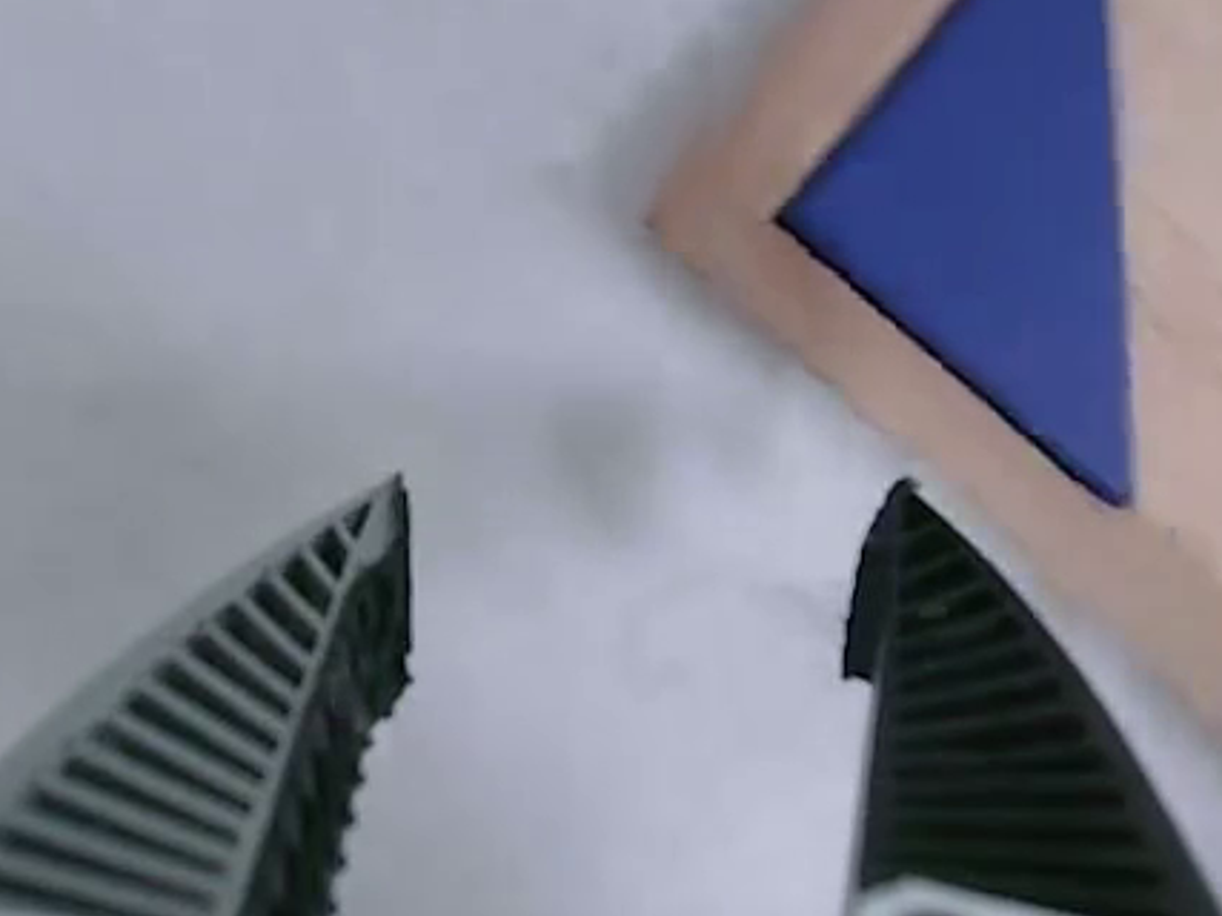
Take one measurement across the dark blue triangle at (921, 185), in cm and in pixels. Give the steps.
Actual size ≈ 3.3 cm
Edges: (795, 193), (1118, 175)
Size in the image = sqrt((1118 - 795)^2 + (193 - 175)^2) = 324 px
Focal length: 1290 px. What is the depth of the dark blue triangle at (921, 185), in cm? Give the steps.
Depth = focal length * actual size / size in the image = 1290 * 3.3 / 324 = 13.1 cm
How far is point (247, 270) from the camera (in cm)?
14.5
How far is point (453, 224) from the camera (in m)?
0.143
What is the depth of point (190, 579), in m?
0.150
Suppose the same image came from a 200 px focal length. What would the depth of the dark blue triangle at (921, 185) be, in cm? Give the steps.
Depth = focal length * actual size / size in the image = 200 * 3.3 / 324 = 2.0 cm
